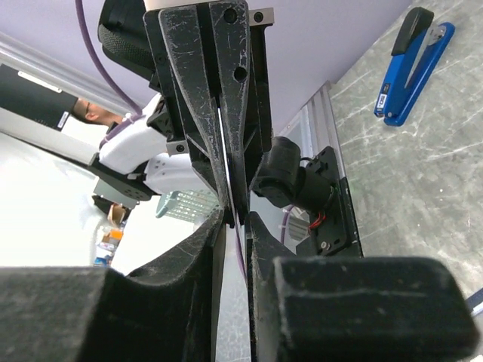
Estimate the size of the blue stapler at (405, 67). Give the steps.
Physical size ~ 14.0 cm
Edges: (379, 116), (432, 19)
Apparent size = sqrt((432 - 379)**2 + (116 - 19)**2) = 111 px
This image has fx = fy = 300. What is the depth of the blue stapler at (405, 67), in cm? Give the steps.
Depth = focal length * physical size / apparent size = 300 * 14.0 / 111 = 37.8 cm
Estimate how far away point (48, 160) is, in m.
3.015
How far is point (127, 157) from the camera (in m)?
0.431
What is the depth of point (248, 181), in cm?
18.1
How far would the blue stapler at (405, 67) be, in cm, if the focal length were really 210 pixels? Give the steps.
Depth = focal length * physical size / apparent size = 210 * 14.0 / 111 = 26.5 cm
